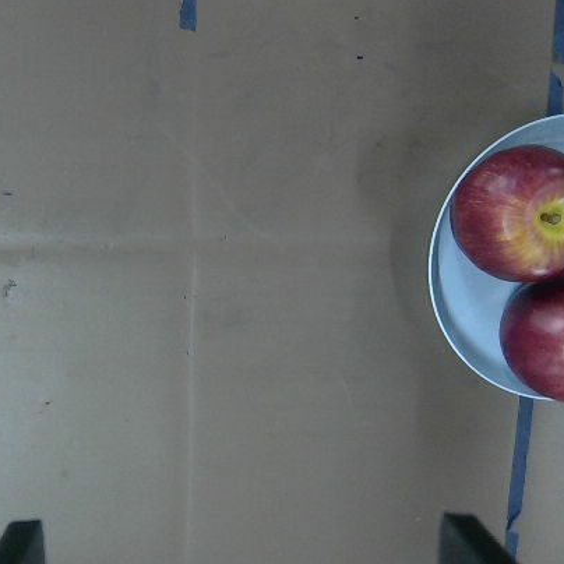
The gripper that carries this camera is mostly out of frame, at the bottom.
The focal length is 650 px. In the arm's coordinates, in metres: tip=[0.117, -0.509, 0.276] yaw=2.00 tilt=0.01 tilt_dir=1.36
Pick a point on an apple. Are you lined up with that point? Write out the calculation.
Apple: pixel (527, 208)
Going straight down, the gripper lands at: (205, 345)
Error right in the picture: about 0.175 m
Error up in the picture: about 0.086 m
Picture right, in the arm's axes = (cos(yaw), sin(yaw)) = (cos(2.00), sin(2.00)) = (-0.416, 0.909)
Picture up, in the arm's axes = (-sin(yaw), cos(yaw)) = (-0.909, -0.416)
Move = error right * picture right + error up * picture up = 0.175 * (-0.416, 0.909) + 0.086 * (-0.909, -0.416) = (-0.151, 0.123) m
Target = tip + move = (0.117, -0.509) + (-0.151, 0.123) = (-0.034, -0.386) m
Length of the move = sqrt((-0.151)^2 + 0.123^2) = 0.195 m
Lined up (within 0.02 m)? 0.195 >= 0.02, so no
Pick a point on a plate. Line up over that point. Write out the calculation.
Plate: pixel (468, 298)
Going straight down, the gripper lands at: (205, 345)
Error right in the picture: about 0.171 m
Error up in the picture: about 0.031 m
Picture right, in the arm's axes = (cos(yaw), sin(yaw)) = (cos(2.00), sin(2.00)) = (-0.416, 0.909)
Picture up, in the arm's axes = (-sin(yaw), cos(yaw)) = (-0.909, -0.416)
Move = error right * picture right + error up * picture up = 0.171 * (-0.416, 0.909) + 0.031 * (-0.909, -0.416) = (-0.099, 0.143) m
Target = tip + move = (0.117, -0.509) + (-0.099, 0.143) = (0.018, -0.366) m
Length of the move = sqrt((-0.099)^2 + 0.143^2) = 0.174 m
Already lined up (within 0.02 m)? 0.174 >= 0.02, so no
